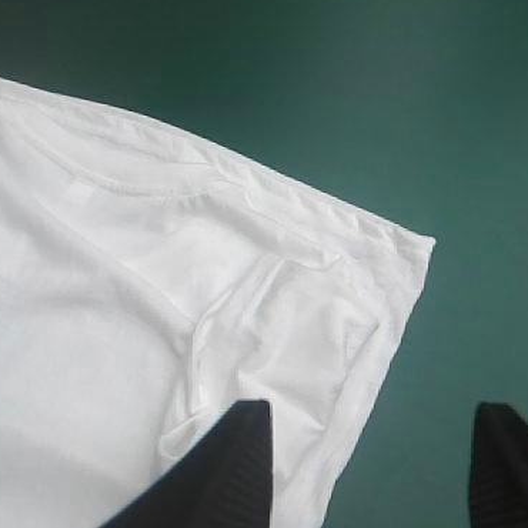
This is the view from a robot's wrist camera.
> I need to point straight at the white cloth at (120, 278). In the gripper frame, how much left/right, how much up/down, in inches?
Move the gripper 6.2 inches to the left and 3.6 inches down.
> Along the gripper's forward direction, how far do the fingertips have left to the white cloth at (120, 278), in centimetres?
That'd be 31.0 centimetres.
